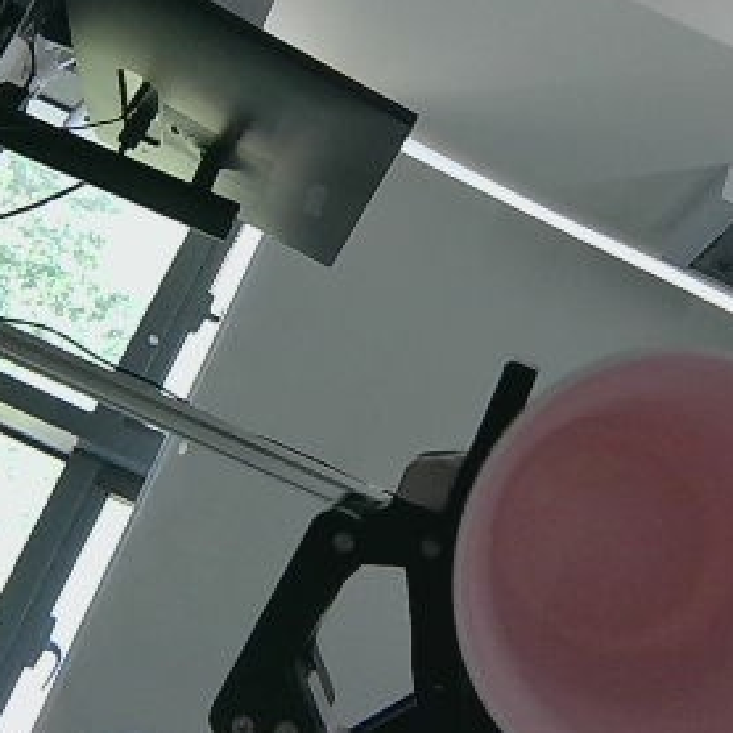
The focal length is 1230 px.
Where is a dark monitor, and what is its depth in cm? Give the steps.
Location: (275, 133)
Endpoints: (69, 24), (374, 192)
Size in pixels = √((374 − 69)² + (192 − 24)²) = 348 px
Real size ≈ 31.5 cm
Distance = focal length × real size / size in pixels = 1230 × 31.5 / 348 = 111.3 cm
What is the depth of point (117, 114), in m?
1.256
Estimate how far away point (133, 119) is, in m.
1.235
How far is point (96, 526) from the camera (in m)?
2.666
